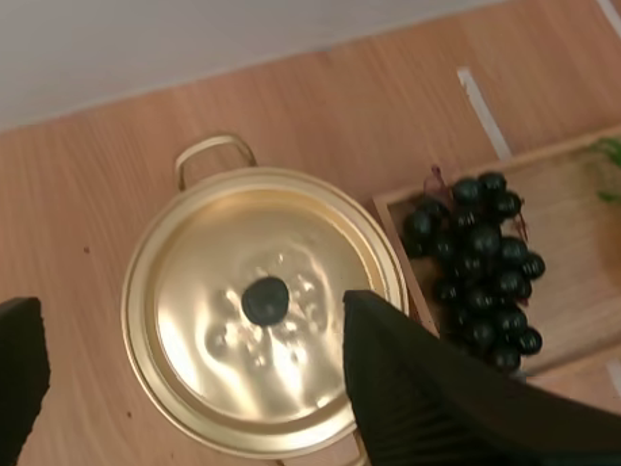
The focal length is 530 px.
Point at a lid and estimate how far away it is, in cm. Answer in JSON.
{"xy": [242, 270], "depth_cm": 31.5}
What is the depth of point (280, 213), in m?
0.33
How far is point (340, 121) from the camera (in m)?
0.44
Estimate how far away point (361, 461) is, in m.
0.27
